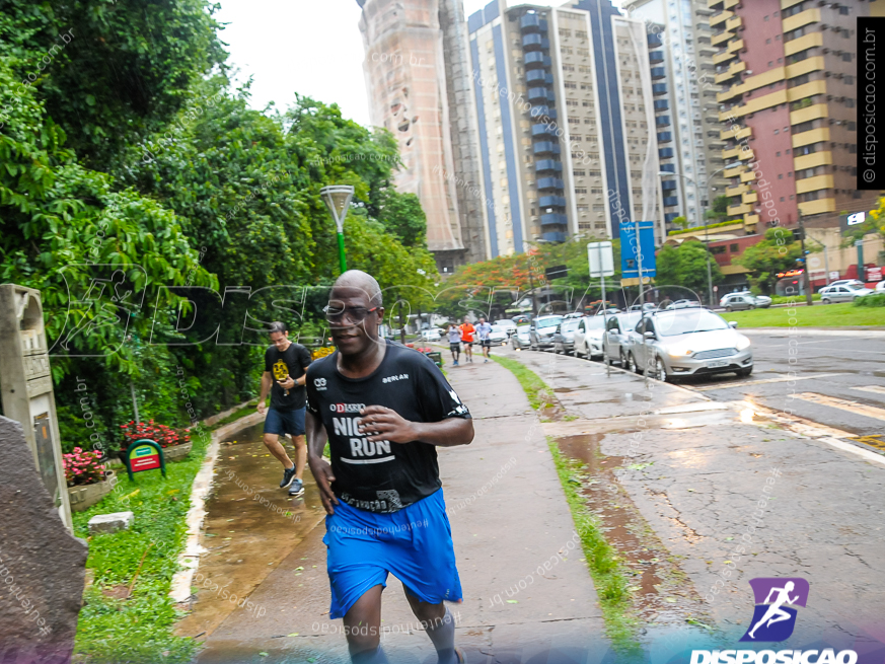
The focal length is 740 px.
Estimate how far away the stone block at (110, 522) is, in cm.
591.4
